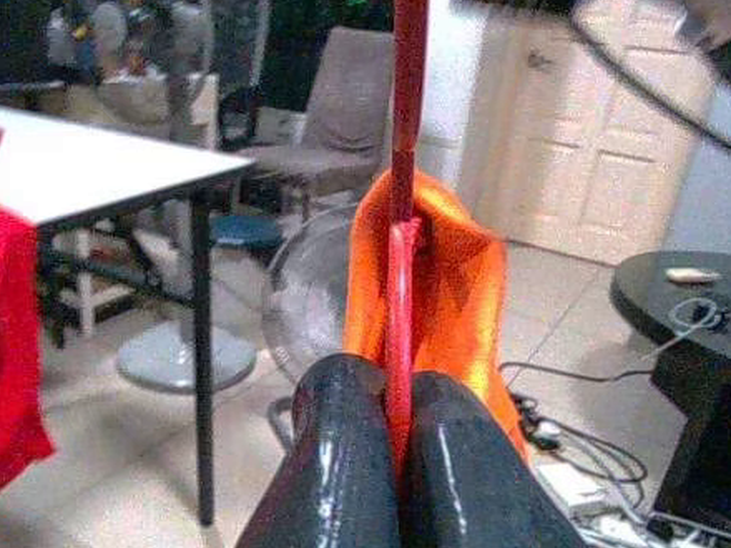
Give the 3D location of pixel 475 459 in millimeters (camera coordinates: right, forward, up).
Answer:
(11, 69, -19)

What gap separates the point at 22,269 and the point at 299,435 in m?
0.666

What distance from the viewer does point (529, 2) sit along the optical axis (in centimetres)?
25.7

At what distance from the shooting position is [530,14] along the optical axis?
26.8 cm

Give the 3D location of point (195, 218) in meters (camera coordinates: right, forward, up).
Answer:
(-0.252, 0.993, 0.080)

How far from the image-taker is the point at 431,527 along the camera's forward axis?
64 millimetres

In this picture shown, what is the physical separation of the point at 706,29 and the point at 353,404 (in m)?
0.273

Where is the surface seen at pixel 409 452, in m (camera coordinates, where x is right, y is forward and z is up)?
(0.005, 0.077, -0.021)

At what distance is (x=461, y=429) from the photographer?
0.074m

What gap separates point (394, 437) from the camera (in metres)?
0.079

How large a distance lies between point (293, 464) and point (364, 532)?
1.2 cm

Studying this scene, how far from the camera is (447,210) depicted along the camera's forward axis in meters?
0.133

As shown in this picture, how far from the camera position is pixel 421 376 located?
89 mm

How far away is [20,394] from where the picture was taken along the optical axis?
0.669 metres

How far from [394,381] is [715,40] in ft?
0.871

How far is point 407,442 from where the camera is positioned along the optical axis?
3.08 inches
